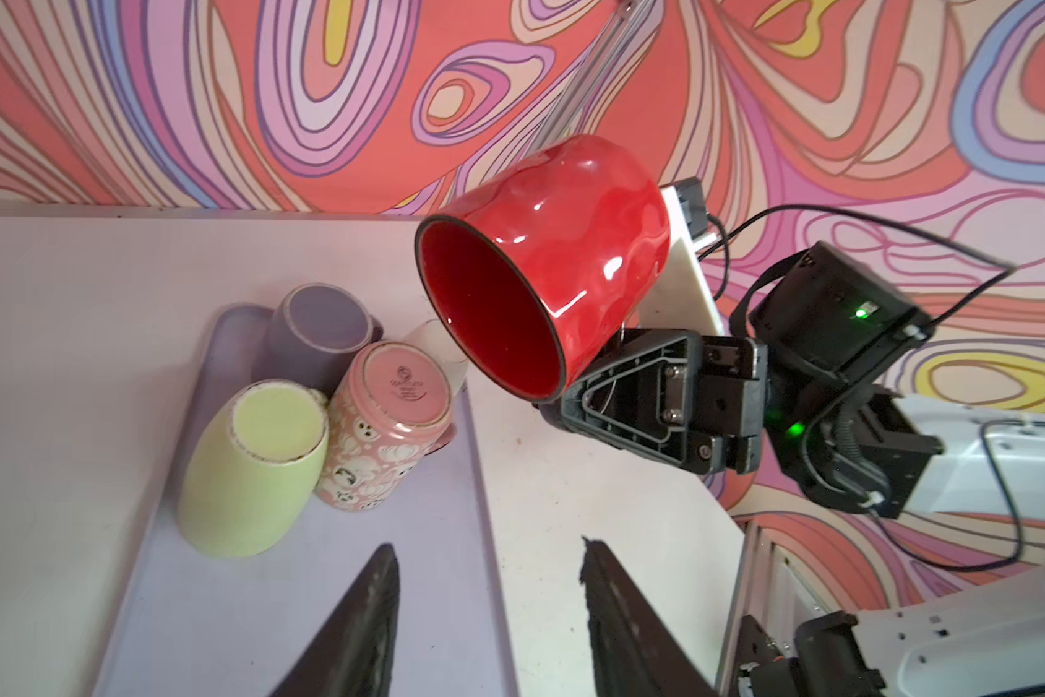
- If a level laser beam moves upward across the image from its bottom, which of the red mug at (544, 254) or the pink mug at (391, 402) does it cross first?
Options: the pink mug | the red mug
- the pink mug
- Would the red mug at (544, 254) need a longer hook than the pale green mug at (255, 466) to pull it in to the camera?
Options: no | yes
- no
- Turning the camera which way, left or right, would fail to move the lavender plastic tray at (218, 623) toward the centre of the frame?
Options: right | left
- right
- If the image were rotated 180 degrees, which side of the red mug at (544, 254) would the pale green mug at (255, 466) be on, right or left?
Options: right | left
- right
